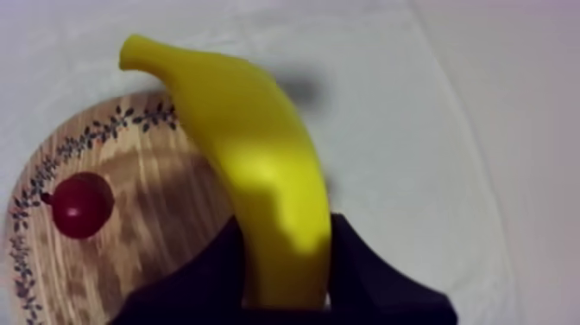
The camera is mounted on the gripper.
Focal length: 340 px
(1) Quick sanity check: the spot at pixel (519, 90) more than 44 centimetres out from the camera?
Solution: no
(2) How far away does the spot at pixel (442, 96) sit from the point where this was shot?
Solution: 34.7 centimetres
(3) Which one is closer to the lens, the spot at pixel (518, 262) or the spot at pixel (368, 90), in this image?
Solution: the spot at pixel (368, 90)
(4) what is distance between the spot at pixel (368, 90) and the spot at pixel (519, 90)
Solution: 17.1 centimetres
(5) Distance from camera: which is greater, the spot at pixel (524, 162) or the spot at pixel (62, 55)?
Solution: the spot at pixel (524, 162)
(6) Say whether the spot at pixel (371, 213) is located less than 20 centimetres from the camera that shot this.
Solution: no
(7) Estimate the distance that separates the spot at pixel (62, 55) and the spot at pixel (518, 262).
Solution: 57.5 centimetres
